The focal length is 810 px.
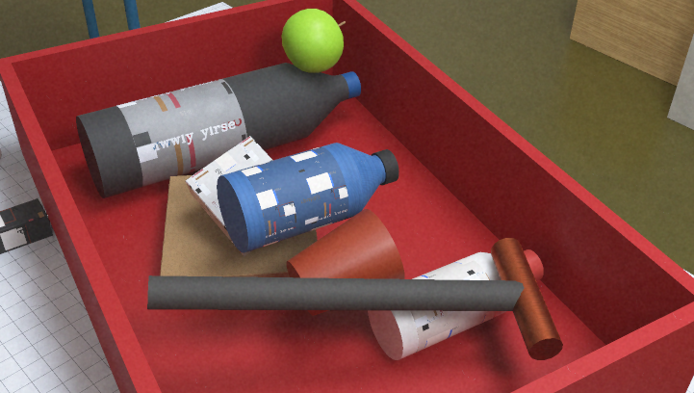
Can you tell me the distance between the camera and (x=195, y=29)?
91.4 cm

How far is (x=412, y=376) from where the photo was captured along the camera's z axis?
2.227ft

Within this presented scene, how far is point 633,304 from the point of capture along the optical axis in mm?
658

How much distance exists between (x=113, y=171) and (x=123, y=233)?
62 mm

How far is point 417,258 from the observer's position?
788mm

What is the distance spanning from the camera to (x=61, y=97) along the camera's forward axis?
2.893 feet

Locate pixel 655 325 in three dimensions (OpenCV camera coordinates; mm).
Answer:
(220, 91, 571)

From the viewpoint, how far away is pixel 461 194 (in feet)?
2.786

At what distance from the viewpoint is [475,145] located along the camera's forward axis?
0.798 m

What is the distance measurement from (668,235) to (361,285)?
4.335 ft

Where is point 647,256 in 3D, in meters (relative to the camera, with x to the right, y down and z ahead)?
(0.235, 0.047, 0.626)

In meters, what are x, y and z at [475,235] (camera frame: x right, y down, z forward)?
(0.130, 0.039, 0.815)

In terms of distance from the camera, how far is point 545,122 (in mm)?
2074

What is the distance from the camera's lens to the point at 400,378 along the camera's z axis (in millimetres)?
677

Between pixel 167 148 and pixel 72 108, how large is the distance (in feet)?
0.491

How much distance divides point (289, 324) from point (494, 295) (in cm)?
19.0

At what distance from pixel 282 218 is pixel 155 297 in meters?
0.121
